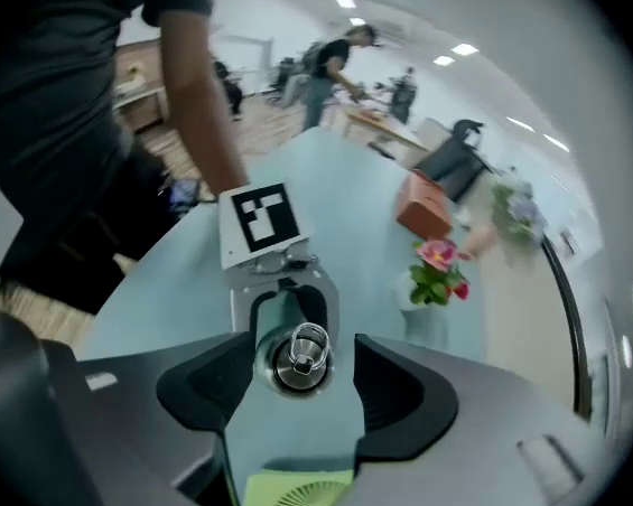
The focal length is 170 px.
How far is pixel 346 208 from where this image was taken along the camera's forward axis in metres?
0.42

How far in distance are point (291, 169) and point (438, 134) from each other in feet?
5.29

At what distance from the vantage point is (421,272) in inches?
9.69

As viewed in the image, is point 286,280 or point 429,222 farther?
point 429,222

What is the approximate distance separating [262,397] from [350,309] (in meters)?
0.19

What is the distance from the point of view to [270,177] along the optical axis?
405 millimetres

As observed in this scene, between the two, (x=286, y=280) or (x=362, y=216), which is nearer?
(x=286, y=280)

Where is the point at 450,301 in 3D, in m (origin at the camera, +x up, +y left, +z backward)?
(-0.123, -0.345, -0.365)

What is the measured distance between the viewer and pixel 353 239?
0.37 metres

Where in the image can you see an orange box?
(426, 203)

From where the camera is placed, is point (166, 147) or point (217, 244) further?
point (166, 147)

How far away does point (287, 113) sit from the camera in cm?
274.6

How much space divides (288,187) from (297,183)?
300 millimetres

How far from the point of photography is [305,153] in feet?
1.70

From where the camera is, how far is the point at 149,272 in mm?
203

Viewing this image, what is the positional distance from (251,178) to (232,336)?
1.329 ft

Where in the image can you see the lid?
[298, 358]

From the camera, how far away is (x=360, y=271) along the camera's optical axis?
329 mm

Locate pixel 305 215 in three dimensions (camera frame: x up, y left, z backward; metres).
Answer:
(0.036, 0.010, -0.157)

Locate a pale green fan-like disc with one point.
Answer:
(298,499)
